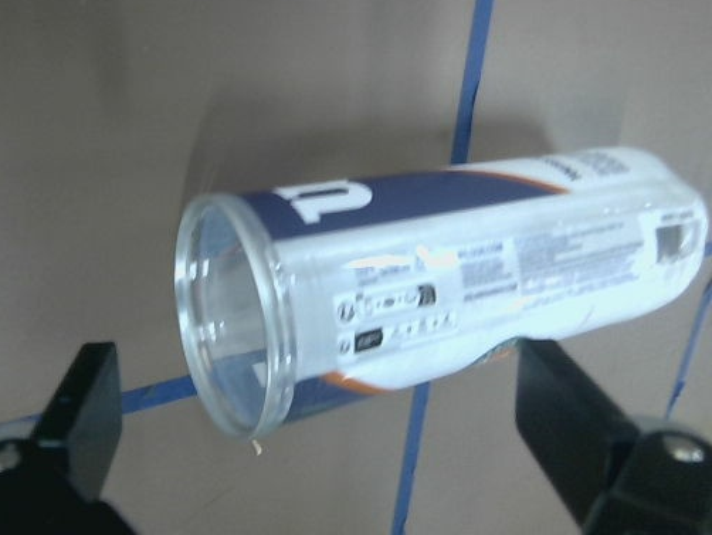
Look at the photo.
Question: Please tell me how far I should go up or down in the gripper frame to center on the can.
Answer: Up by 0.1 centimetres.

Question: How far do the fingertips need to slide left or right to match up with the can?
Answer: Right by 0.7 centimetres.

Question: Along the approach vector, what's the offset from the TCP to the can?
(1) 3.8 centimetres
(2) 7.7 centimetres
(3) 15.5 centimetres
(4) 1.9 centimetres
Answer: 1

